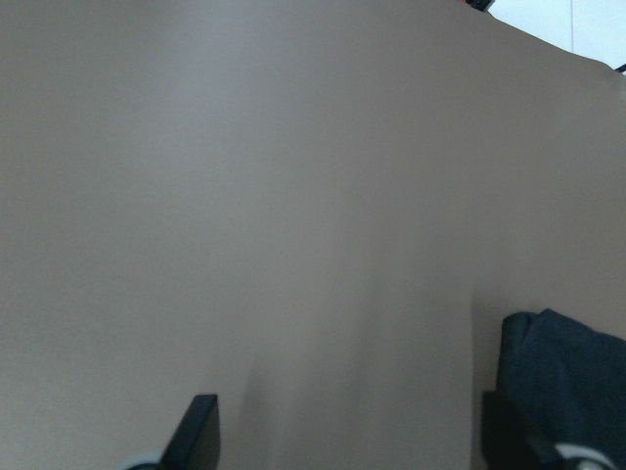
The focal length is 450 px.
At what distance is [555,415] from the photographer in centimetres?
20.3

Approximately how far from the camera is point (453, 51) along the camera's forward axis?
29.2 cm

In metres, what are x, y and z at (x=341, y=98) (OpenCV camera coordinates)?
(0.016, -0.077, 0.251)

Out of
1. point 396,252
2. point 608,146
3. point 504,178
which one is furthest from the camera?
point 608,146

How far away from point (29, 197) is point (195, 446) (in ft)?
0.440

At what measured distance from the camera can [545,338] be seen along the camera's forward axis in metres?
0.211

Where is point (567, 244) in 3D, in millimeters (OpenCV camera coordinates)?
(145, 4, 259)

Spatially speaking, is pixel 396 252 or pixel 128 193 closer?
pixel 128 193

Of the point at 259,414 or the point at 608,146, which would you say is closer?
the point at 259,414

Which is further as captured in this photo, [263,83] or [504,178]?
[504,178]

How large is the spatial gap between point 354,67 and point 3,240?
195mm

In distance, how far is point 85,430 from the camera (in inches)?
6.33

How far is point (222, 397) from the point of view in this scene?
178mm

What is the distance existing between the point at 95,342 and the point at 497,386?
176 millimetres

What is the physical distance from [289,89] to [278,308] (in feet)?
0.391

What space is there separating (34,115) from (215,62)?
8.9 cm

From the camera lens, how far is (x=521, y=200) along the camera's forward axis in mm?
261

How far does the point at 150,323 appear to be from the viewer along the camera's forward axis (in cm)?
18.0

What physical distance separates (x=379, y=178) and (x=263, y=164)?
6.1 centimetres

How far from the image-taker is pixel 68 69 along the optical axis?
8.31 inches

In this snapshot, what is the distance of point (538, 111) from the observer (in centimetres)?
29.4

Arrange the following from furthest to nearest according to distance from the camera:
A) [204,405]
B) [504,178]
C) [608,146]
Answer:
1. [608,146]
2. [504,178]
3. [204,405]

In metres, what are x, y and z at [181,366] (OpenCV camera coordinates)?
(-0.051, 0.050, 0.178)
